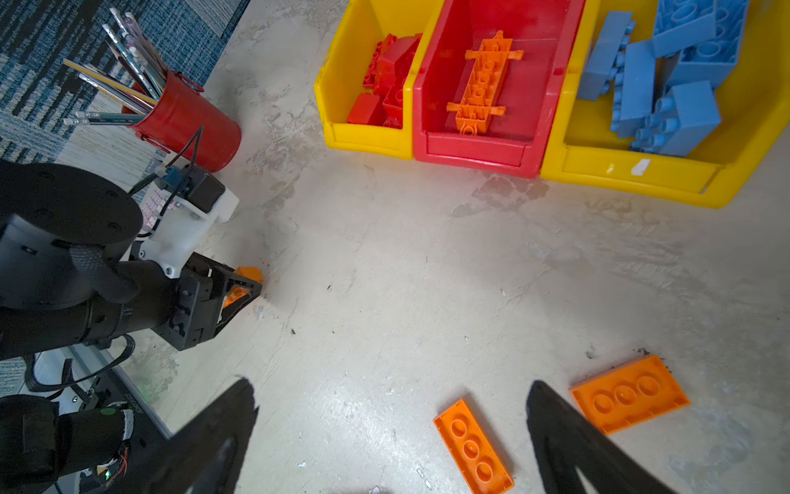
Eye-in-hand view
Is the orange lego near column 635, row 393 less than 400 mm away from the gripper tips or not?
yes
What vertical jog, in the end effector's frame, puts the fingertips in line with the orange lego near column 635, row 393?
down 91 mm
